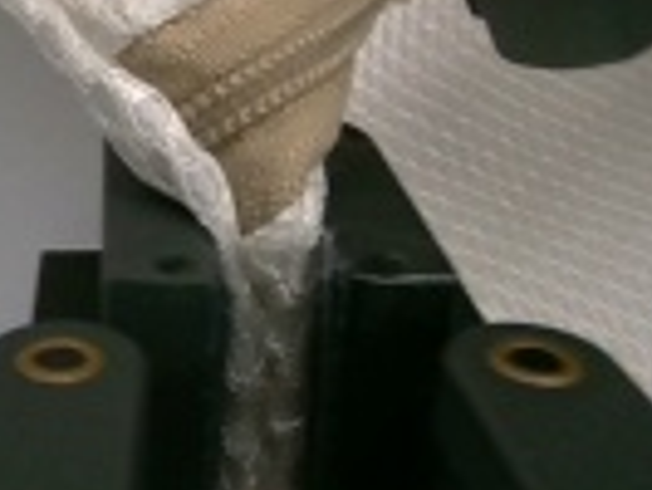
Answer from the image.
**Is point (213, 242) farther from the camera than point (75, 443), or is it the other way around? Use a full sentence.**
Given point (213, 242) and point (75, 443), the farther one from the lens is point (213, 242).

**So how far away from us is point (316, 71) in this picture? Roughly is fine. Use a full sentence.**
In this image, the depth of point (316, 71) is roughly 9 centimeters.

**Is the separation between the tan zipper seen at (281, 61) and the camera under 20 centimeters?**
yes

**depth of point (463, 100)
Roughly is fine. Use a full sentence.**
Judging by eye, point (463, 100) is 18 centimeters from the camera.

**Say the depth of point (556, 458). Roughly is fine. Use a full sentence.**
In this image, the depth of point (556, 458) is roughly 7 centimeters.

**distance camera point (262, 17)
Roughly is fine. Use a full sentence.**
The distance from the camera to point (262, 17) is 8 centimeters.

